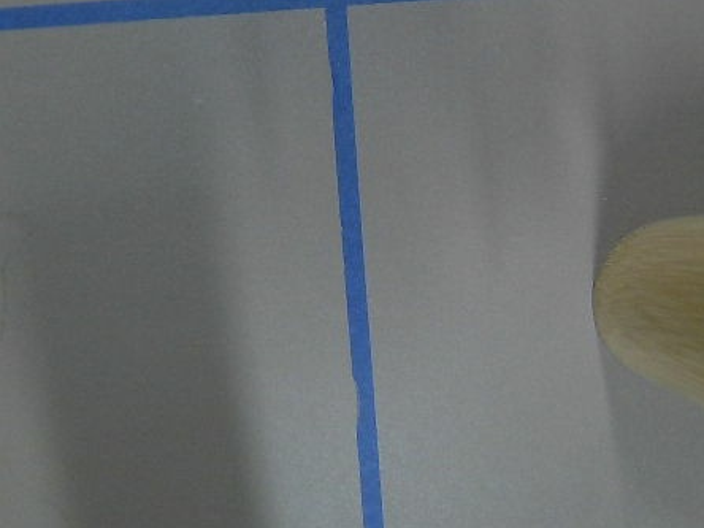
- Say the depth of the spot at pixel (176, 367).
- 35.6 cm
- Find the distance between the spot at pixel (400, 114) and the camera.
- 34.9 cm
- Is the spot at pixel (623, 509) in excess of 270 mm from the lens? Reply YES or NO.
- YES
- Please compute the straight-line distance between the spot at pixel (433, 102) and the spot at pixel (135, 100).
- 13.9 cm
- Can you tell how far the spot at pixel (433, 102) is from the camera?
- 34.8 cm
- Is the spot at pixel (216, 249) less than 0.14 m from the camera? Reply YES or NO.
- NO
